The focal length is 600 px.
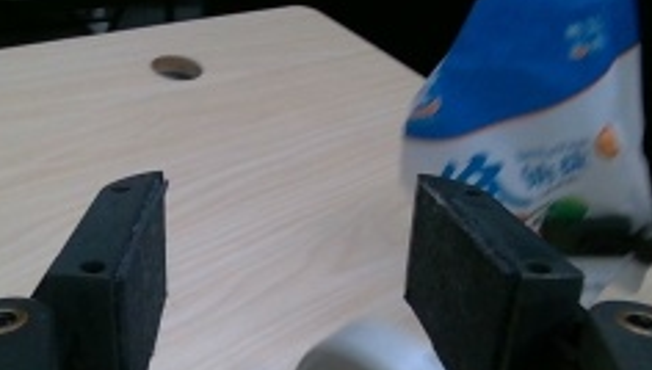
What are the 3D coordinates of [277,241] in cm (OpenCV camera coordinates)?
(-3.4, 4.0, 41.3)

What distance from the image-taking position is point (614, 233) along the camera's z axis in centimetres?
31.5

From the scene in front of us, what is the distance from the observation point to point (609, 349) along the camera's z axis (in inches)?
2.81

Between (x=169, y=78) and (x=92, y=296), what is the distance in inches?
19.83

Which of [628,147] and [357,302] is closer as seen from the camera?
[628,147]

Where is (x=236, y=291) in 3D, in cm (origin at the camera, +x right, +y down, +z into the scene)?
(-5.7, 6.7, 36.8)

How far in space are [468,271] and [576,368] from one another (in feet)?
0.065

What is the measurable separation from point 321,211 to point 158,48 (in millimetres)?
262

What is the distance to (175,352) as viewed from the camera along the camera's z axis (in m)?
0.320

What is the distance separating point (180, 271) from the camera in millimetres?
367

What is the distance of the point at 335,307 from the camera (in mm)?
380

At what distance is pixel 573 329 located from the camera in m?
0.083

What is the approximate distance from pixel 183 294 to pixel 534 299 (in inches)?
11.84

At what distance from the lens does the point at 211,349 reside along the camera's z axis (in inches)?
12.92

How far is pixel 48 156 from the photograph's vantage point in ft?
1.371

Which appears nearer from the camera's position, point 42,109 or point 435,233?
point 435,233

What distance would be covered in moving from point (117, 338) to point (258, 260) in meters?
0.320

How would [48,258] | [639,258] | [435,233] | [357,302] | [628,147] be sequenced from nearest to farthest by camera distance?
1. [435,233]
2. [628,147]
3. [639,258]
4. [48,258]
5. [357,302]

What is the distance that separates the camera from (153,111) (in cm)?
49.8

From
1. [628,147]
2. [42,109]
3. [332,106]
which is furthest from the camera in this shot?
[332,106]

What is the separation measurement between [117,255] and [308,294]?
0.312m

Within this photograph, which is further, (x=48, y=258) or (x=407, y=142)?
(x=48, y=258)

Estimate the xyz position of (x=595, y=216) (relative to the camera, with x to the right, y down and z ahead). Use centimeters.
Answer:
(13.2, 1.7, 31.6)
